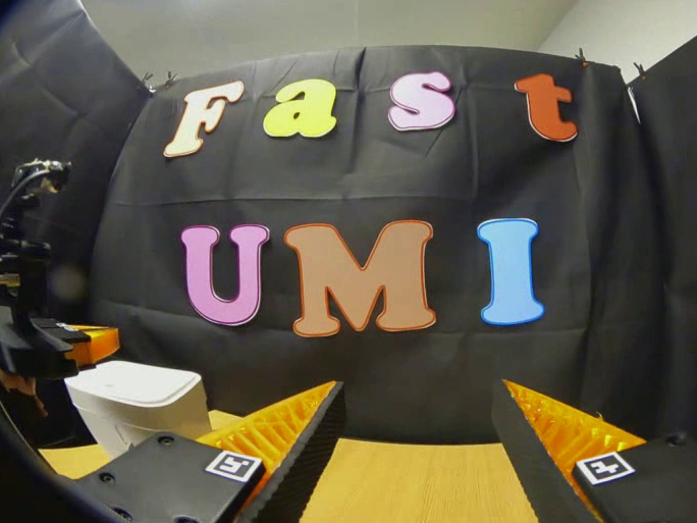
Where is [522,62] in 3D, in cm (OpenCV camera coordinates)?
(53.8, -77.0, 83.0)

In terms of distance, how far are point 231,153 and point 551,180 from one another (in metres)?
0.898

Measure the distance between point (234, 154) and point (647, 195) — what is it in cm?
119.0

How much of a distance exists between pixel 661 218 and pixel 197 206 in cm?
131.7

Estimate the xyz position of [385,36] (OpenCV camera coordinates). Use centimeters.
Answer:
(16.9, -185.9, 192.9)

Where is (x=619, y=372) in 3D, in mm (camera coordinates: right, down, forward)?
(650, 321, 585)

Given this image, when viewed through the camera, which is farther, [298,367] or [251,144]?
[251,144]

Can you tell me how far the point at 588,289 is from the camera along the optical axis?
632 millimetres

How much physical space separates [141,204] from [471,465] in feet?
3.862

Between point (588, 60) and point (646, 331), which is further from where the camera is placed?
point (588, 60)

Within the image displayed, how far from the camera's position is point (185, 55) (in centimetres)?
194.5

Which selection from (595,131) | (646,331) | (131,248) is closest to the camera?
(646,331)

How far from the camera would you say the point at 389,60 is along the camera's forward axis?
92.4 cm

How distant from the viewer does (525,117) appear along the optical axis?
76.8cm

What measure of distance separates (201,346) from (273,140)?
680 mm

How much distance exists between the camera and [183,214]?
0.895 m

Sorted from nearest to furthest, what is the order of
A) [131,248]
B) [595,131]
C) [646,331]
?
[646,331]
[595,131]
[131,248]

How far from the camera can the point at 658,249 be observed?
60.3 cm

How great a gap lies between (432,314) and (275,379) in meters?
0.434

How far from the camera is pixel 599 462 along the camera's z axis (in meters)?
0.054

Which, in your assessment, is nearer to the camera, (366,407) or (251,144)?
(366,407)

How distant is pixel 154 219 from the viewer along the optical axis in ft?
2.946

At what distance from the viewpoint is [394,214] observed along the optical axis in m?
0.765
